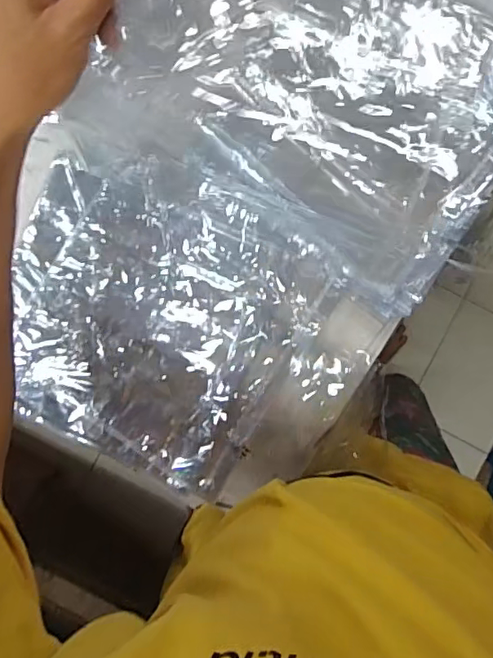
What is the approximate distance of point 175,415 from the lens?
540 millimetres

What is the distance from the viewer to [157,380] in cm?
53.8

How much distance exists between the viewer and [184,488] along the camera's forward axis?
0.541m

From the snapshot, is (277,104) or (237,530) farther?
(277,104)

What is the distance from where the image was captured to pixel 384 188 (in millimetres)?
490

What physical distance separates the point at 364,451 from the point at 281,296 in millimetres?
176

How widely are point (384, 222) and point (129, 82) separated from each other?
27.6 centimetres

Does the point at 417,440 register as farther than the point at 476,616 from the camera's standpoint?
Yes

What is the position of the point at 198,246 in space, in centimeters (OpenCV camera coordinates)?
(-4.5, -8.0, 52.2)

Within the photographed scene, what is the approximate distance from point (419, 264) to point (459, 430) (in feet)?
3.149

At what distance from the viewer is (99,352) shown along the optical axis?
54.3cm

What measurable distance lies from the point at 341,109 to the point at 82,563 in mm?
1349

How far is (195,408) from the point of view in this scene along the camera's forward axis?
53.9 centimetres

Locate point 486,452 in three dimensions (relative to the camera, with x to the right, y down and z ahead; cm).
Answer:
(57.4, 29.3, 132.0)

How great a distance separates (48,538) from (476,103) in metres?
1.358

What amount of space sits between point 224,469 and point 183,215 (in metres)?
0.238

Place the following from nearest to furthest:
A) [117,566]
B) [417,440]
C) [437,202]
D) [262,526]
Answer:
[262,526] < [437,202] < [417,440] < [117,566]

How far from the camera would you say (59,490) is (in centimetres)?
142.9

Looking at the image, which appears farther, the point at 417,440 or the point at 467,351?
the point at 467,351

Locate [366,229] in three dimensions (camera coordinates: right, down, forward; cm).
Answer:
(10.9, -9.1, 48.8)

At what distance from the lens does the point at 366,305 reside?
1.655 feet

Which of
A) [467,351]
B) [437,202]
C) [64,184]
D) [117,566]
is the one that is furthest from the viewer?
[117,566]

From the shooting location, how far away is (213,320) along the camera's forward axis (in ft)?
1.746
